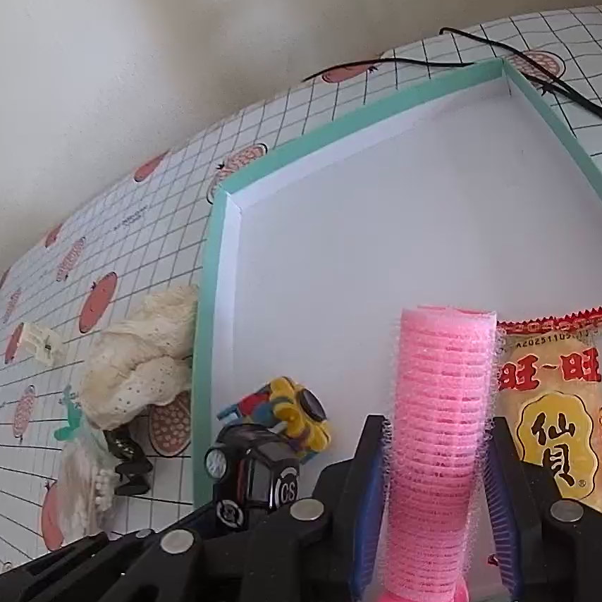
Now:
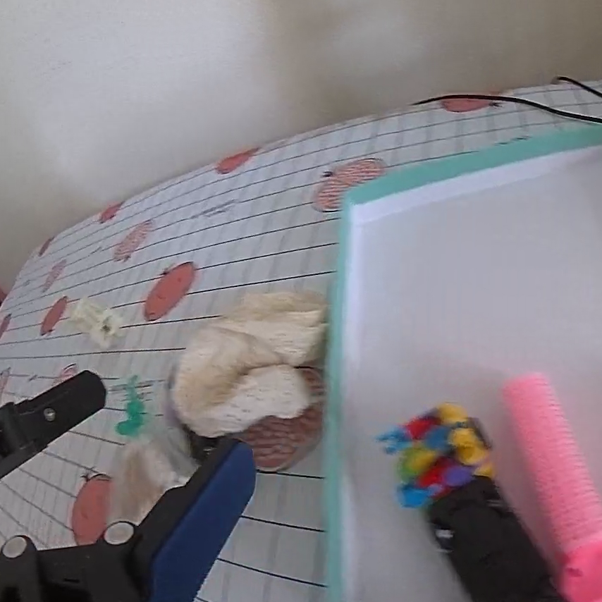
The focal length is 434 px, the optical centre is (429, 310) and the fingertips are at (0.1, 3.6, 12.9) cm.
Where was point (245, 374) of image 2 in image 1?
[133, 370]
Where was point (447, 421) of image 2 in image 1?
[274, 395]
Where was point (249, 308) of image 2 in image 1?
[145, 308]
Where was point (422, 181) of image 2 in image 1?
[291, 158]
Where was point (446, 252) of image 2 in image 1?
[307, 226]
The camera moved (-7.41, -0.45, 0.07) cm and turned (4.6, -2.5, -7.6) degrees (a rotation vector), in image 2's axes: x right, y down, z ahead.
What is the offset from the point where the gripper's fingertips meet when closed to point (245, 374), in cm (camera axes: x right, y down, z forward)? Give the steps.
Same point in image 1: (133, 370)
Lens distortion: too large to triangulate
Estimated depth: about 21.9 cm
Right of the camera: about -10.0 cm
Down from the camera: about 3.5 cm
From the fingertips = (right, down, depth) - fingertips = (-10.0, 3.5, 21.9) - (0.1, 3.6, 12.9) = (-10.1, -0.1, 9.0) cm
Between the fingers? no
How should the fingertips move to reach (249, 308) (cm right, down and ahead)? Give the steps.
Same point in image 1: (145, 308)
Lens distortion: too large to triangulate
Estimated depth: about 28.6 cm
Right of the camera: about -12.6 cm
Down from the camera: about -0.1 cm
From the fingertips = (right, down, depth) - fingertips = (-12.6, -0.1, 28.6) - (0.1, 3.6, 12.9) = (-12.7, -3.7, 15.7) cm
Between the fingers? no
